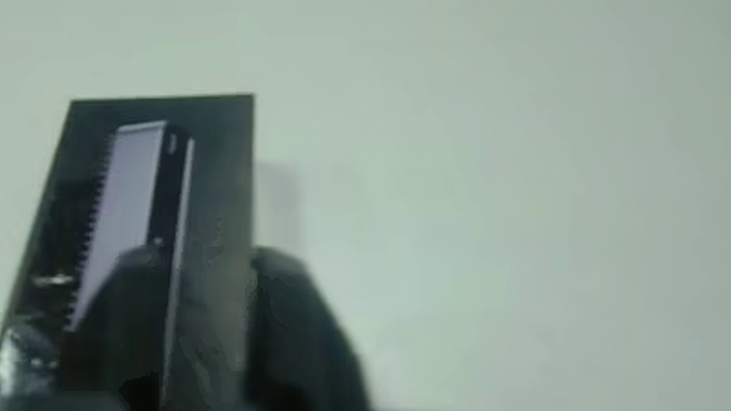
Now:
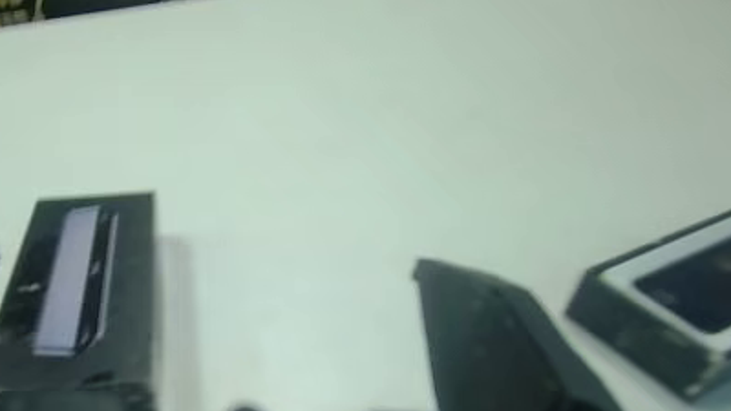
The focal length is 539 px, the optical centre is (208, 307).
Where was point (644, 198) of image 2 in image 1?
out of view
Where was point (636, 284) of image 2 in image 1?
out of view
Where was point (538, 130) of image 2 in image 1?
out of view
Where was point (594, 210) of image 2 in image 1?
out of view
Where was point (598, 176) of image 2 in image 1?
out of view
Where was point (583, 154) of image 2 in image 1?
out of view
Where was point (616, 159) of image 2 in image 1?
out of view
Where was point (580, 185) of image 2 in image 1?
out of view
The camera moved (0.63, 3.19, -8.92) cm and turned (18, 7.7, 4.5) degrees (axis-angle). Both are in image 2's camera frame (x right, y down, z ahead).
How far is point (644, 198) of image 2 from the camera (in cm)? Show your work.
Match in image 1: out of view, so can't triangulate
Depth by eye ~ 27.3 cm
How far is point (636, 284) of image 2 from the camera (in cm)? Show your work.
Match in image 1: out of view, so can't triangulate
Depth by eye ~ 19.3 cm
